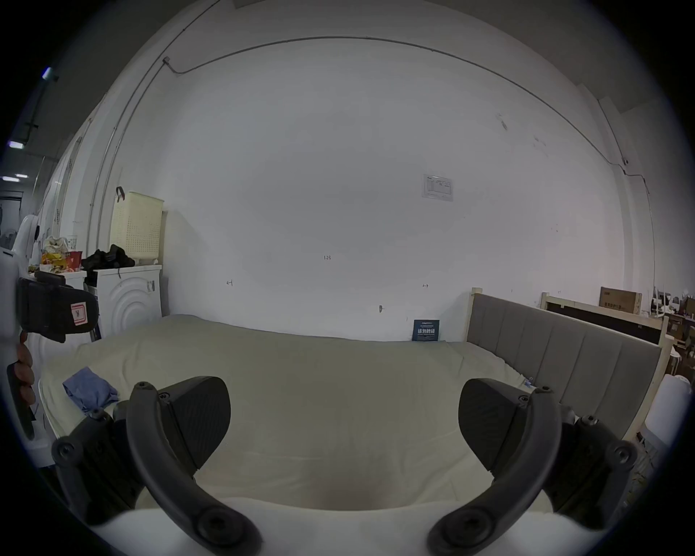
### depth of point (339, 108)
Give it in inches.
It's 44.5 inches away.

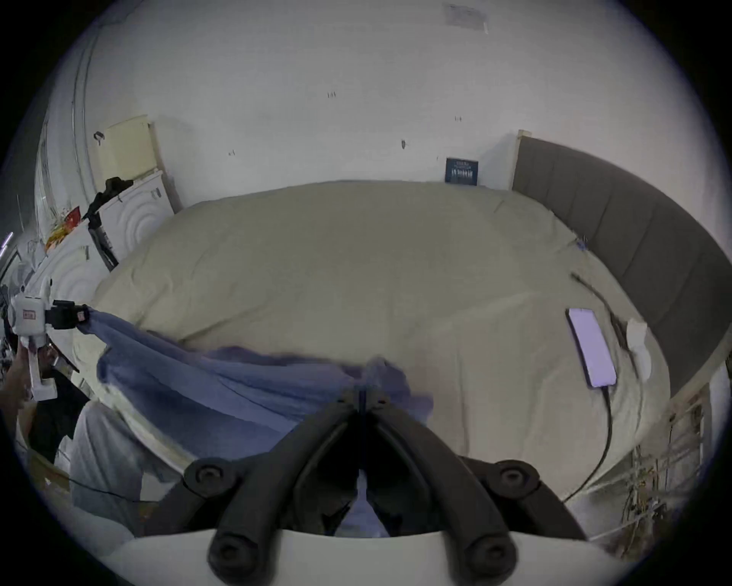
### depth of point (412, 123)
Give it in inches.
It's 32.4 inches away.

